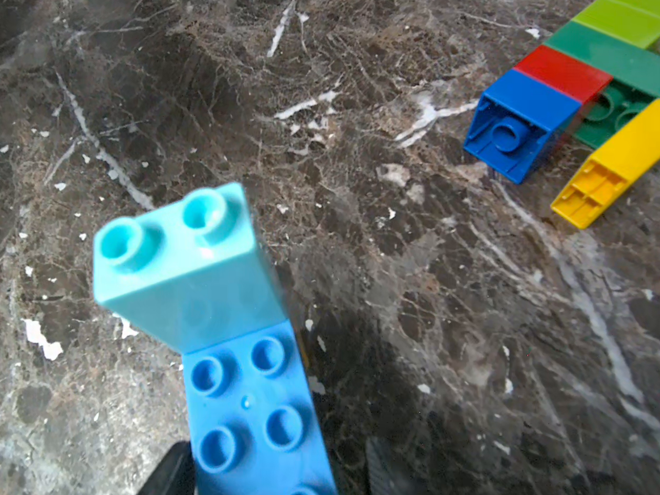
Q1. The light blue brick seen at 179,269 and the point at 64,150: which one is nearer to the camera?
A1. the light blue brick seen at 179,269

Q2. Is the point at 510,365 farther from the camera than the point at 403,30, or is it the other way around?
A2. the point at 403,30

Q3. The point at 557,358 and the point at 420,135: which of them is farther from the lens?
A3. the point at 420,135

